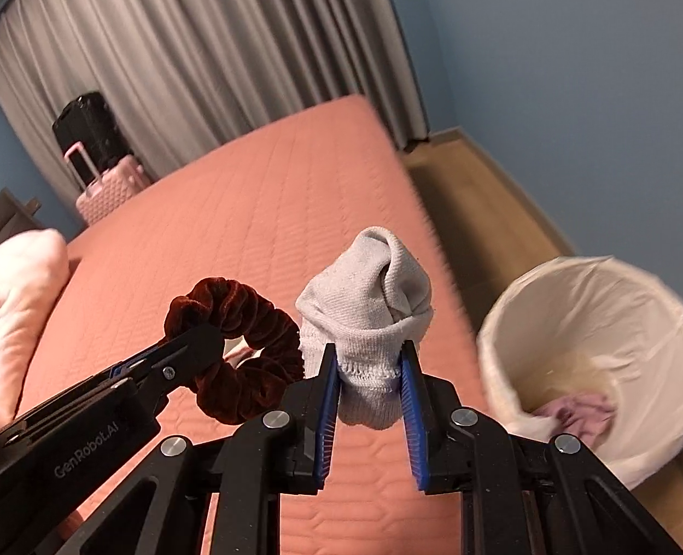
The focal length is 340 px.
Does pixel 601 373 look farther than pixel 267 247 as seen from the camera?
No

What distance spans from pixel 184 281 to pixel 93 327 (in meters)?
0.33

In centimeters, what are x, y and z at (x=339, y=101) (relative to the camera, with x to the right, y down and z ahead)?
(-1.8, -65.7, 114.6)

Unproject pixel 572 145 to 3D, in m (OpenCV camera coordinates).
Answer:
(0.591, -0.342, 0.675)

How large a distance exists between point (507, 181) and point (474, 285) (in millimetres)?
522

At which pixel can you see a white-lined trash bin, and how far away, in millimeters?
[658,300], 245 millimeters

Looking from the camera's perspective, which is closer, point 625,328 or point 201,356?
point 201,356

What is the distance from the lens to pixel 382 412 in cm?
11.2

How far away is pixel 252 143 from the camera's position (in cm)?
111.2

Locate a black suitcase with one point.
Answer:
(89,128)

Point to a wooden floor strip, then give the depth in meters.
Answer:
(483, 202), 1.238 meters

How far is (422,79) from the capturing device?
1.47 meters

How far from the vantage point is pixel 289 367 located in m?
0.18

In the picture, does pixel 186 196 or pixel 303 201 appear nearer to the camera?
pixel 303 201

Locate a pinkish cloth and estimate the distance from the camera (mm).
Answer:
(579, 412), 341 mm

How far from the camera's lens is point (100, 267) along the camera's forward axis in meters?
0.92

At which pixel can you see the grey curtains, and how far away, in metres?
(204, 43), 1.291 metres

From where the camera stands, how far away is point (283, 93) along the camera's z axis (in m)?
1.49

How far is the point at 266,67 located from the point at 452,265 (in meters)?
1.29

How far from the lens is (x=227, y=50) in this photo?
1.31 metres

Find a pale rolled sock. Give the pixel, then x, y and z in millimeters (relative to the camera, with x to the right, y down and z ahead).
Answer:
(368, 311), at (9, 11, 107)

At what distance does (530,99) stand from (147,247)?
117.8 centimetres

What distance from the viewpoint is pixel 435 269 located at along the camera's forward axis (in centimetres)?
42.4
